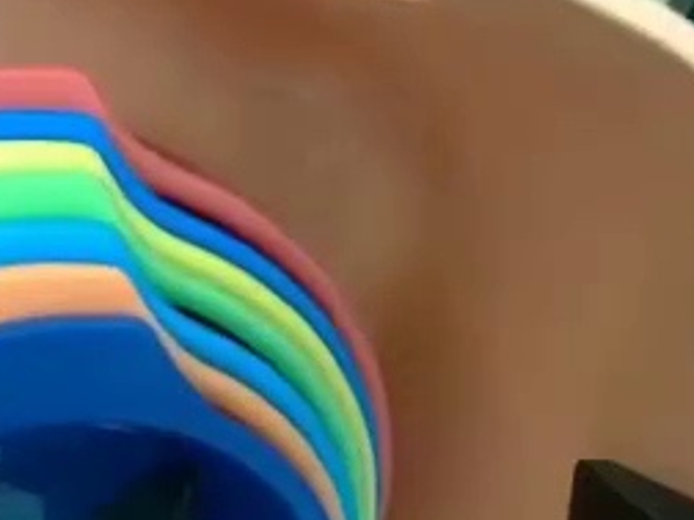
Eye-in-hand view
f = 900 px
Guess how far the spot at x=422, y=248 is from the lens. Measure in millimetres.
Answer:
Roughly 162 mm.
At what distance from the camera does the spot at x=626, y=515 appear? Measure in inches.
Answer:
3.6 in from the camera.
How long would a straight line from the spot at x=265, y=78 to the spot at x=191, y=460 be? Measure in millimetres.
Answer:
Somewhere around 82 mm.
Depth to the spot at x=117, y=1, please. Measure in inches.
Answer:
The spot at x=117, y=1 sits about 5.7 in away.
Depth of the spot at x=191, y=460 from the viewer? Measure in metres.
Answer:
Its depth is about 0.093 m.
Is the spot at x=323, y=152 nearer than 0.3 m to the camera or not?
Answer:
yes
